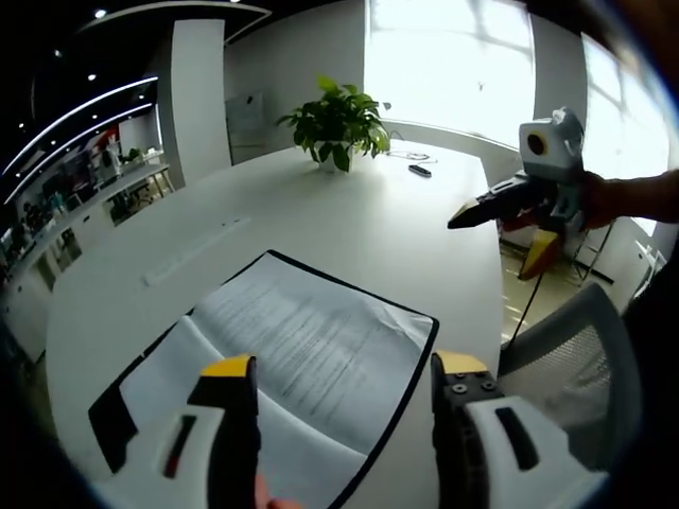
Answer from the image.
[request] What distance is point (467,100) from the camera at? A rough figure will do. Spell it out.
[reply] one hundred fifty-two centimetres
[request] Point (508,139) is how far from point (330,92)? A rough figure will do. Spell it out.
[reply] one hundred ninety-six centimetres
[request] Find the depth of point (515,160). A rough figure will do. Spell it out.
[reply] one hundred fifty-four centimetres
[request] Which is closest to the camera between point (263,193) and point (382,270)?
[reply] point (382,270)
